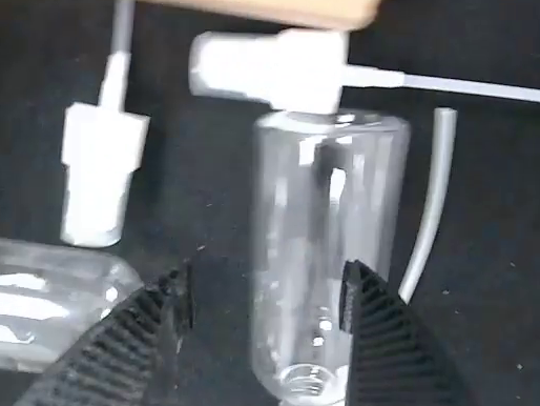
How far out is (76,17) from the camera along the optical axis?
0.496 feet

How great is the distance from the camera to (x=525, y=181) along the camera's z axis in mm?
163

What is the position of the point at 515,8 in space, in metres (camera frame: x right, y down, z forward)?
(0.073, -0.058, 0.149)

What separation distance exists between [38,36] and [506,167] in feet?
0.52

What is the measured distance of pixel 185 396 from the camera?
0.649ft

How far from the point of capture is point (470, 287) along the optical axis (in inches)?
6.95

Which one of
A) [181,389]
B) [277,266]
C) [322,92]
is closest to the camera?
[322,92]

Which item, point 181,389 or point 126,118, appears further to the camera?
point 181,389

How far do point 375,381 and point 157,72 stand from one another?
0.378ft

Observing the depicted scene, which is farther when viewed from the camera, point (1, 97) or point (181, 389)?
point (181, 389)

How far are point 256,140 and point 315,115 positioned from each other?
23 millimetres

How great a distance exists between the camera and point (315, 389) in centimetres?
17.7

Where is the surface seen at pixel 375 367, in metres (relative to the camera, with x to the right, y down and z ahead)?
(0.021, 0.032, 0.094)

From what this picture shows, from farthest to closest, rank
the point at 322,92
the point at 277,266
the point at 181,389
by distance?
the point at 181,389 → the point at 277,266 → the point at 322,92

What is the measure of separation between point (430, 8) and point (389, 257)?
0.08 meters

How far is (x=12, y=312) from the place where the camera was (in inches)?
6.78

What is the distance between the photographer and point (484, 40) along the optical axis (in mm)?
151

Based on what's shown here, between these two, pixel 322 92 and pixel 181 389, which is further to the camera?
pixel 181 389

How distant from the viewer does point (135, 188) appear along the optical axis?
168mm

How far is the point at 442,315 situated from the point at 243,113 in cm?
10.4

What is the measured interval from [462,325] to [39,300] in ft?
0.52

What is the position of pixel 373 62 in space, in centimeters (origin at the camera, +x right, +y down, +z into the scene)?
(3.2, -4.4, 15.4)

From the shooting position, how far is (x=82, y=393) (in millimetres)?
85
